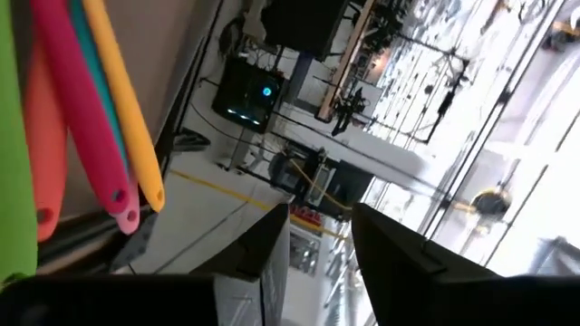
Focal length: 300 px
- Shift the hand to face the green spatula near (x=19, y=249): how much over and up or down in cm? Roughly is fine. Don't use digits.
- left by twelve centimetres / down by one centimetre
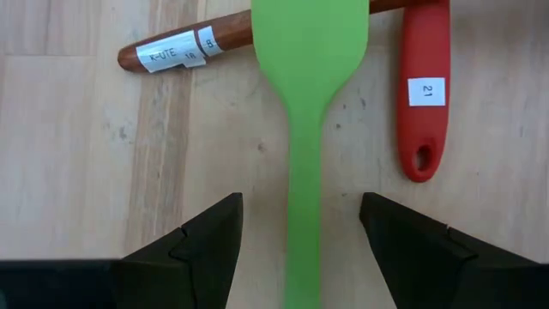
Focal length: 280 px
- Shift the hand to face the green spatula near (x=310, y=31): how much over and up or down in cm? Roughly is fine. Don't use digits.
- right by zero centimetres / up by six centimetres
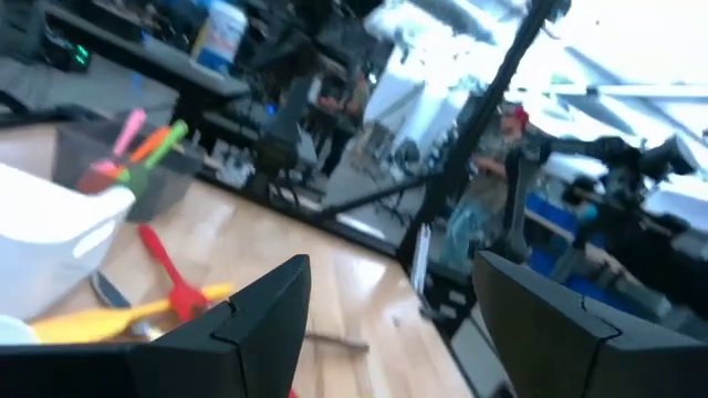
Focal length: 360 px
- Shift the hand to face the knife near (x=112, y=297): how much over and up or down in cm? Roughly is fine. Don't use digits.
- left by twenty-four centimetres / down by fourteen centimetres
